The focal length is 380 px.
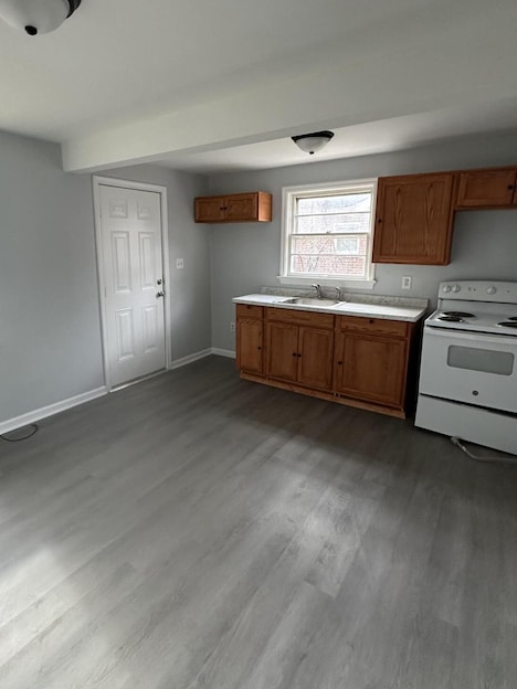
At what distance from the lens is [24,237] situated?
2.88 metres

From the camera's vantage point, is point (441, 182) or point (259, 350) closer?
point (441, 182)

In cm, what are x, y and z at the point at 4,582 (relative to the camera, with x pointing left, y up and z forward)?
(119, -110, 175)

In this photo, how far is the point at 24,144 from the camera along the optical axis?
2.75 metres

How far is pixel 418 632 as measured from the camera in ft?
5.57

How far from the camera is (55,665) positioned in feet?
4.74

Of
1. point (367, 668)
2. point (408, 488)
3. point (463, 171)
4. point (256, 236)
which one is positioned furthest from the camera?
point (256, 236)

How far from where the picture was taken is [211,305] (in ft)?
16.9

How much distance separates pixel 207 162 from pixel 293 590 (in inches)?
143

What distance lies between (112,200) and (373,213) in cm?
261

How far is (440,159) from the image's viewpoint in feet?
11.1

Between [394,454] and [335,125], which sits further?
[394,454]

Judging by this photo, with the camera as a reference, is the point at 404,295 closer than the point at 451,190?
No

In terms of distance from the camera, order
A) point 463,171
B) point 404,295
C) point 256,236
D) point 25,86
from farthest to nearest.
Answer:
point 256,236, point 404,295, point 463,171, point 25,86

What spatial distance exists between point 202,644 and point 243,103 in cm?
263

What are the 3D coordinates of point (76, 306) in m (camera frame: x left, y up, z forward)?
(1.74, 0.38, 3.42)

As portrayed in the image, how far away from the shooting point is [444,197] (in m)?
3.18

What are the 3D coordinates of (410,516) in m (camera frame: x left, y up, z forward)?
(-0.84, -0.96, 2.34)

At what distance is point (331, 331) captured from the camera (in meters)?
3.71

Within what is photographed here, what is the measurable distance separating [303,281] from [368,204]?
104 cm

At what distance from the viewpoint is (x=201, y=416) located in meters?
3.42

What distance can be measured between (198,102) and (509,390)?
2875 millimetres

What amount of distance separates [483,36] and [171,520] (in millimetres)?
2724
